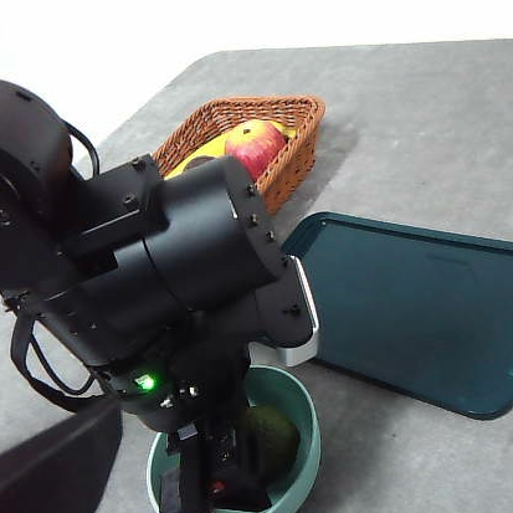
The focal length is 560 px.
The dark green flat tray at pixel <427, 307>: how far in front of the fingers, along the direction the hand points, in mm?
Approx. 317 millimetres.
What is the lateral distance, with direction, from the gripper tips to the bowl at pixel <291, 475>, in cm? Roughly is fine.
2 centimetres left.
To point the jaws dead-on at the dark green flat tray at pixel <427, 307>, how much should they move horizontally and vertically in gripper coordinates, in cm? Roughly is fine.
Move 8 centimetres right and 12 centimetres down.
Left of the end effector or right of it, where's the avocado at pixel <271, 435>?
Going by the photo, left.
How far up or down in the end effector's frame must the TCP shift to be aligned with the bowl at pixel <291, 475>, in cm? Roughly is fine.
The up/down offset of the bowl at pixel <291, 475> from the tool axis, in the tool frame, is 19 centimetres down.
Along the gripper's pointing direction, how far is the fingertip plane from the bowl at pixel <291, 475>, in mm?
Something like 198 millimetres.
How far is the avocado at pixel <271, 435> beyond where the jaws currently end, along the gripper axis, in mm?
195 millimetres ahead.
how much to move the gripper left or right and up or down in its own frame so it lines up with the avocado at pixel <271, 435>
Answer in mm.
The gripper should go 35 millimetres left and 152 millimetres down.
